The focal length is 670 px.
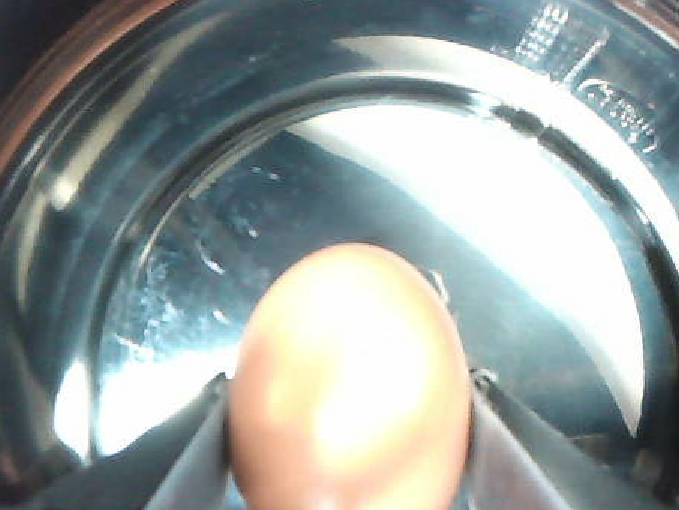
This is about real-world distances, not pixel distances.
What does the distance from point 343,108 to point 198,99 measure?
1.39 inches

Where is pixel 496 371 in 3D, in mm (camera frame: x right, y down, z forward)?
(38, 28, 162)

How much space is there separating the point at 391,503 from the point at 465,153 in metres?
0.091

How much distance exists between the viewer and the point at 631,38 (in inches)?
5.17

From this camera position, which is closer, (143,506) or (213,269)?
(143,506)

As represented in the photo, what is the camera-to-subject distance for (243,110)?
0.511 feet

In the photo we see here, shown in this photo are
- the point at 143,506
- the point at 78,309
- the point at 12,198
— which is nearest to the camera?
the point at 143,506

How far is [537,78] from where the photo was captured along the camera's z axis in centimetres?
14.8

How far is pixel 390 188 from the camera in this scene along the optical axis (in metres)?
0.165

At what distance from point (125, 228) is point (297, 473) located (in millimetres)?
81

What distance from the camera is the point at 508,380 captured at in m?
0.162

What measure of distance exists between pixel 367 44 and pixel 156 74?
0.045 meters

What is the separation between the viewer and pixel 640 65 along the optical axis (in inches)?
5.31

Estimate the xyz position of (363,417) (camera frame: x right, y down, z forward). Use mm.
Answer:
(4, 24, 101)

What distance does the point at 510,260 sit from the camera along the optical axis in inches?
6.43

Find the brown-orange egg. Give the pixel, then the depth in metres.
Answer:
(348,402), 0.101 metres

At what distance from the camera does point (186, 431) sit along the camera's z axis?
0.335ft

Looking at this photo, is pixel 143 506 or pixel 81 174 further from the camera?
pixel 81 174
